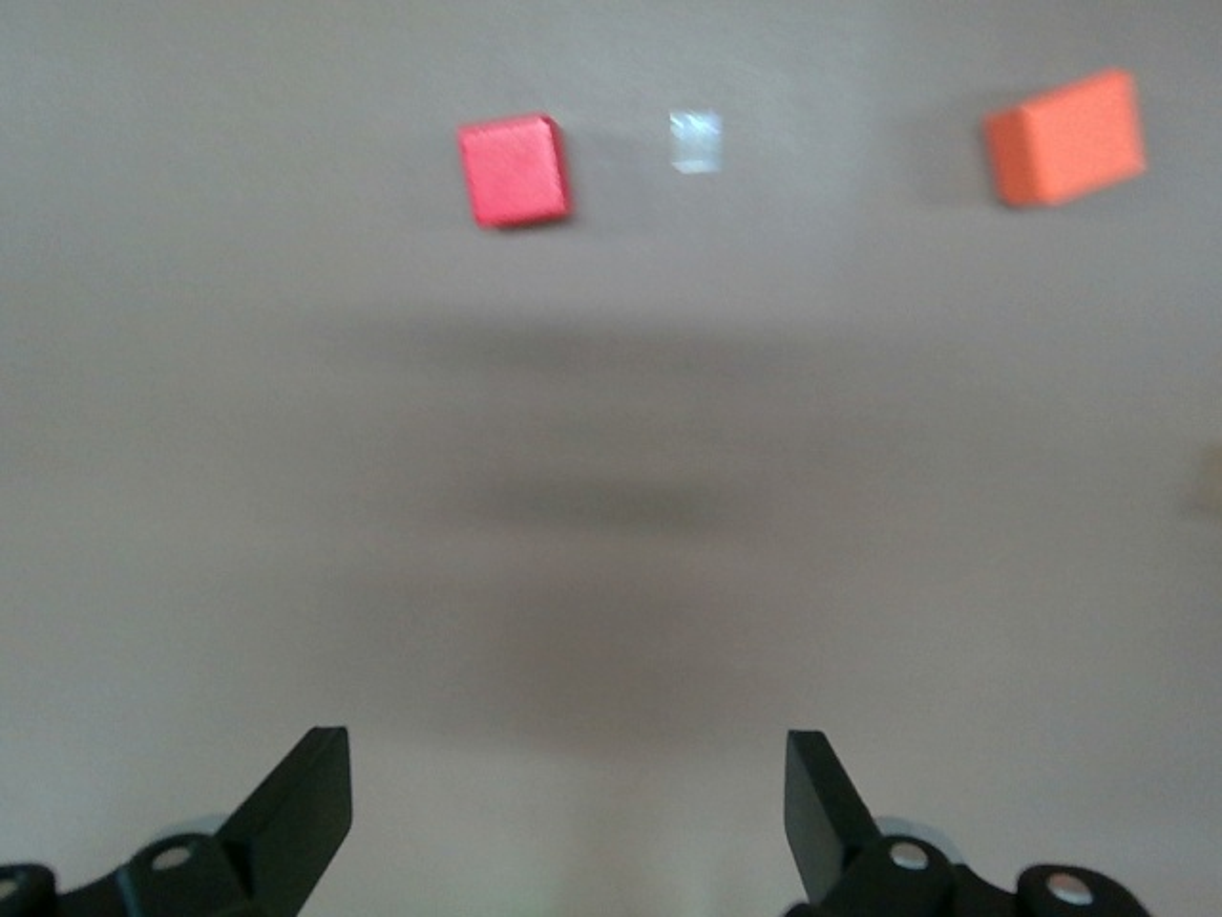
The width across the red block seen at column 516, row 153 works out to 53 mm.
